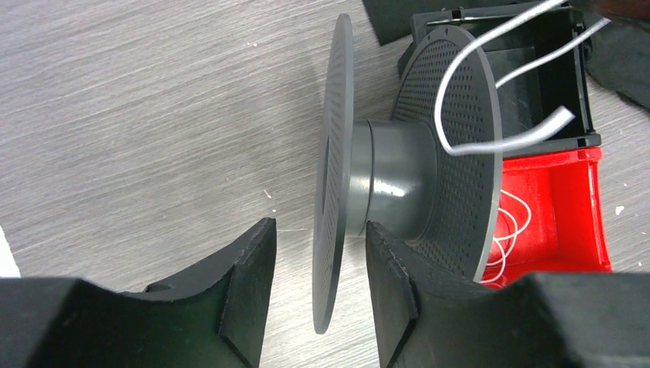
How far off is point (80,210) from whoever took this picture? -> 31.2 centimeters
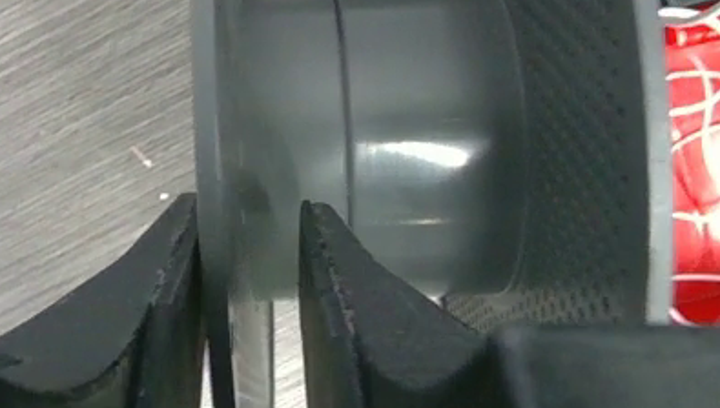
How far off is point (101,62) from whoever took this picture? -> 29.5 centimeters
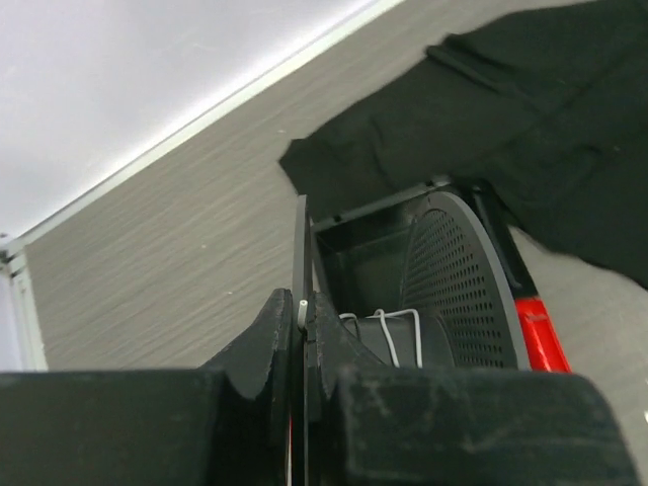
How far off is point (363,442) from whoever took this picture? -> 3.0 centimeters
